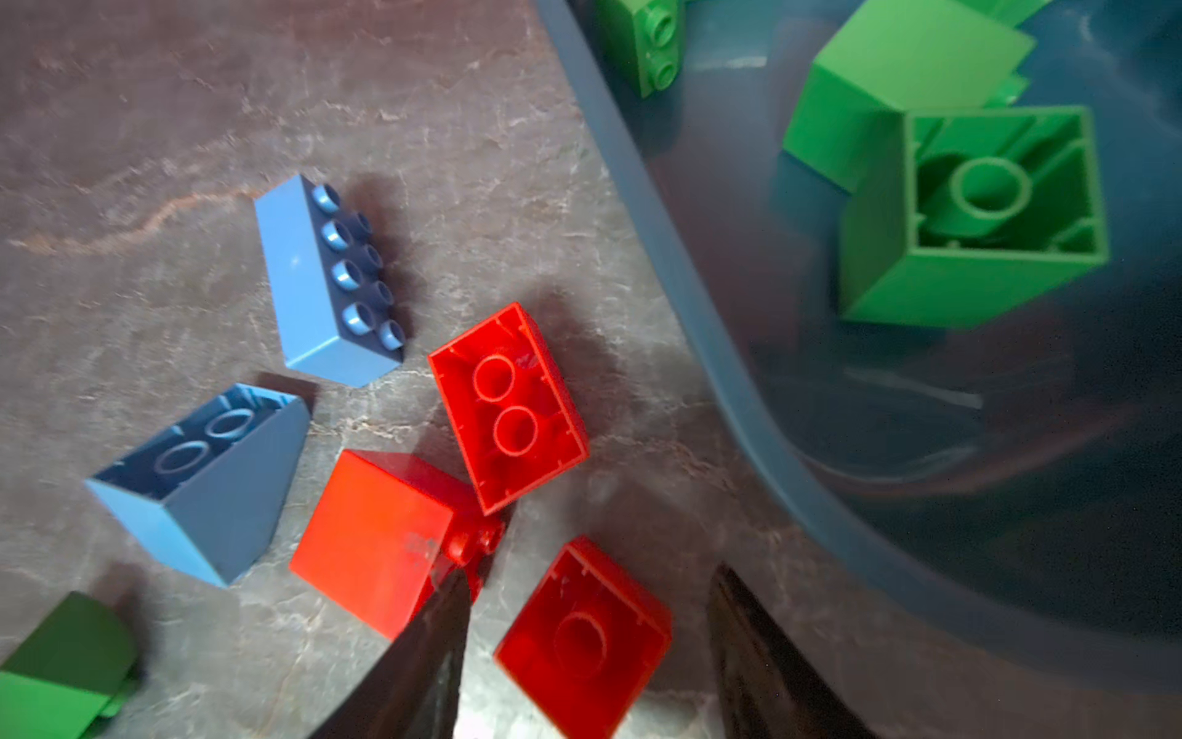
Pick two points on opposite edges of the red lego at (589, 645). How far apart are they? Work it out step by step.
Real span: about 3.2 cm
Endpoints: (527, 603), (645, 684)
Span in pixels = sqrt((645 - 527)^2 + (684 - 603)^2) = 143 px
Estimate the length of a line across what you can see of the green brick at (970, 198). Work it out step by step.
Real span: about 4.7 cm
Endpoints: (968, 110), (975, 325)
Span in pixels = sqrt((975 - 968)^2 + (325 - 110)^2) = 215 px
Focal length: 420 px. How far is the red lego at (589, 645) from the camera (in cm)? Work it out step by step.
Depth = focal length * real span / span in pixels = 420 * 3.2 / 143 = 9.4 cm
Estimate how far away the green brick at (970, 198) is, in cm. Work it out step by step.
Depth = focal length * real span / span in pixels = 420 * 4.7 / 215 = 9.2 cm
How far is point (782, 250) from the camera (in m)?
0.131
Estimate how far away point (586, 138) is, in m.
0.160
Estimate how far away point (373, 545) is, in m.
0.108
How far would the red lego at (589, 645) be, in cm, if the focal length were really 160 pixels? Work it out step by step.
Depth = focal length * real span / span in pixels = 160 * 3.2 / 143 = 3.6 cm
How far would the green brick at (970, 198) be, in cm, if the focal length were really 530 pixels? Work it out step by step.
Depth = focal length * real span / span in pixels = 530 * 4.7 / 215 = 11.6 cm
